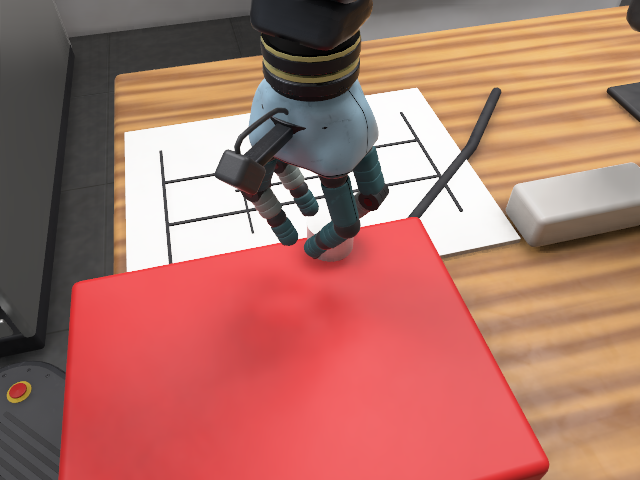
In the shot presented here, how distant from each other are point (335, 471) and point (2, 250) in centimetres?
121.5

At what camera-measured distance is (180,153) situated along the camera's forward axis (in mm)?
751

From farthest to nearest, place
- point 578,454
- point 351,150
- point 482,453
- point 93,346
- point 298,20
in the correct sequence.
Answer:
point 578,454 → point 93,346 → point 482,453 → point 351,150 → point 298,20

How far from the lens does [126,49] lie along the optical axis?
8.269 ft

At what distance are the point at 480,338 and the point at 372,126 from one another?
208mm

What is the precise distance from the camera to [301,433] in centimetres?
38.9

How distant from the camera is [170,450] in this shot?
1.251 feet

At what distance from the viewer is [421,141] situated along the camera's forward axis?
765 millimetres

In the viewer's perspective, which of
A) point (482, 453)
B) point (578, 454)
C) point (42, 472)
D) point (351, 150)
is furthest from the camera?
point (42, 472)

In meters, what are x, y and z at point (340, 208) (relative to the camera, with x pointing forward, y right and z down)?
(0.361, 0.014, -0.021)

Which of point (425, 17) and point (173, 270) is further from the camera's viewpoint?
point (425, 17)

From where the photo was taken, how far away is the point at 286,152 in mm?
342

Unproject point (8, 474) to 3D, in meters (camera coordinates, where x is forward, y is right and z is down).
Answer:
(0.985, -0.576, 0.434)

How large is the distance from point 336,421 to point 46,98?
190.4 cm

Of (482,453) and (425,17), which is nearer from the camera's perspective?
(482,453)

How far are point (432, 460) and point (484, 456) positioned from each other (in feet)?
0.122

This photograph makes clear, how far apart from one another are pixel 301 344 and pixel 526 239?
0.340 meters

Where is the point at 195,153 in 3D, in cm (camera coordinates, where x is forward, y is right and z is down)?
(75.1, -17.6, -12.2)

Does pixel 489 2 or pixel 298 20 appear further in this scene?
pixel 489 2

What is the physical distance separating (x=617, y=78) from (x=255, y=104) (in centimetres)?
77.9

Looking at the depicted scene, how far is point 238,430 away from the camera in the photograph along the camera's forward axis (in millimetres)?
391

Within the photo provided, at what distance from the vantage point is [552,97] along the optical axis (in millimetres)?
851

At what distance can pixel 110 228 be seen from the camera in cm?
174.1
